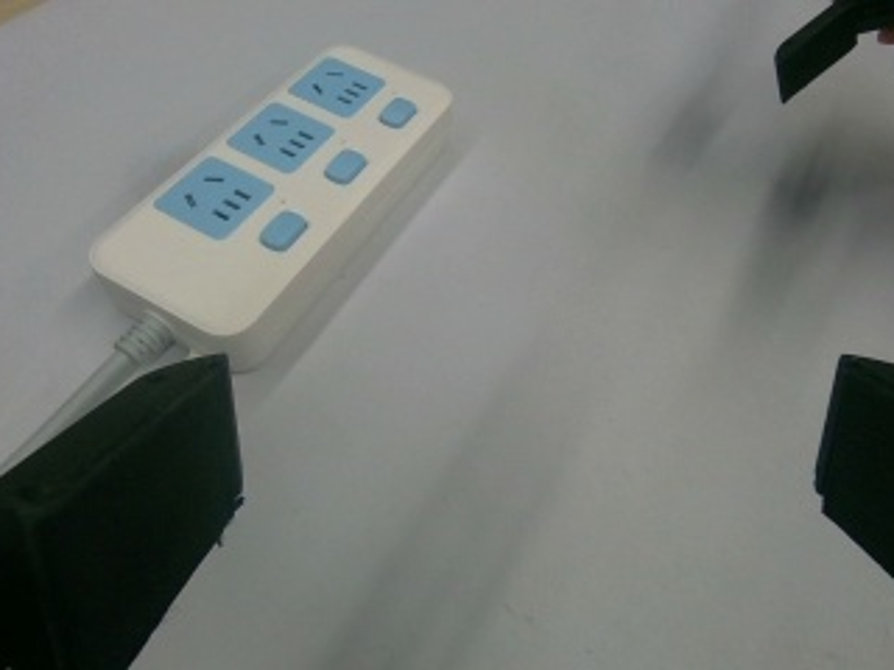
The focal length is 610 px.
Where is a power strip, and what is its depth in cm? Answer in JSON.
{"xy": [219, 258], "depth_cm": 22.3}
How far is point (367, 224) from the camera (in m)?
0.262
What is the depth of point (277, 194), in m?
0.242
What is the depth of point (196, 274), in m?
0.218
